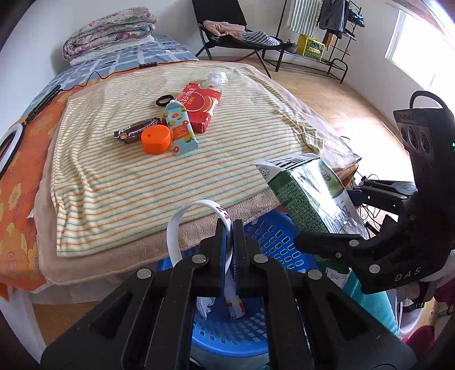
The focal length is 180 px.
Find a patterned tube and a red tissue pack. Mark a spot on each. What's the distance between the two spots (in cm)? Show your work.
Patterned tube: pixel (180, 128), depth ≈ 24.8 cm
Red tissue pack: pixel (198, 105), depth ≈ 29.2 cm
Difference in the image plane ≈ 5.8 cm
Depth difference = 29.2 - 24.8 = 4.4 cm
Distance = √(difference in the image plane² + depth difference²) = √(5.8² + 4.4²) = 7.3 cm
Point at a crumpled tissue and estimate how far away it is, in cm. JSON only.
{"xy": [217, 78], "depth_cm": 37.3}
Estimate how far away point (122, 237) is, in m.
0.159
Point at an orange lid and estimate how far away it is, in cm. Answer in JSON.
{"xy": [156, 139], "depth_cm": 22.4}
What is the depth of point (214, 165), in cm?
24.3
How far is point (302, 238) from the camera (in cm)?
11.2
